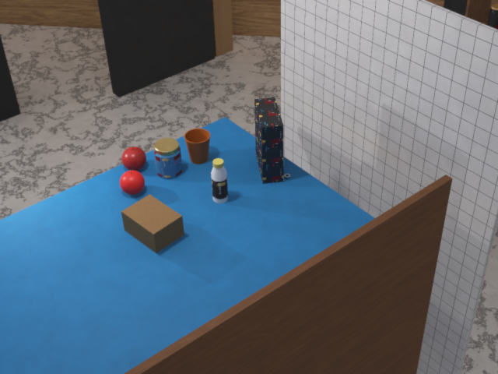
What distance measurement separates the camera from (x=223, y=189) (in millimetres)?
2068

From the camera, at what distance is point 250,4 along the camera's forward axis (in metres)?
4.77

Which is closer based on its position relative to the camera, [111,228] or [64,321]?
[64,321]

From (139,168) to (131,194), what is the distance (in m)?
0.12

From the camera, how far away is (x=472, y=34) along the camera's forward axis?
5.993 ft

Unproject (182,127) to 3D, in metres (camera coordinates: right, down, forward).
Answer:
(-0.369, -0.330, 4.075)

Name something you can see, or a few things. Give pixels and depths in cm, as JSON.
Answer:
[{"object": "jar", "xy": [167, 158], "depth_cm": 213.9}, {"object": "cup", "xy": [198, 145], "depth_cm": 218.6}]

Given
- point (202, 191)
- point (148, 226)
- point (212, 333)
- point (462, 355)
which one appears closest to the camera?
point (212, 333)

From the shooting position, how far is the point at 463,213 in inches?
83.29

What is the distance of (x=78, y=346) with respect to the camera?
170.3 cm

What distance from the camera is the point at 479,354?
2805 mm

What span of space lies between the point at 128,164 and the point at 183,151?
7.68 inches

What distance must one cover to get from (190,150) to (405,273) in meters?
0.76

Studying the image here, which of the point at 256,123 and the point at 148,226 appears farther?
the point at 256,123

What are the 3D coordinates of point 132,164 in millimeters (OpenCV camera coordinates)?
(-346, -68, 2184)

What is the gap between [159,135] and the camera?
402.1cm

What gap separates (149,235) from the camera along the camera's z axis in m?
1.92

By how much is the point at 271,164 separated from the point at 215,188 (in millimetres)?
184
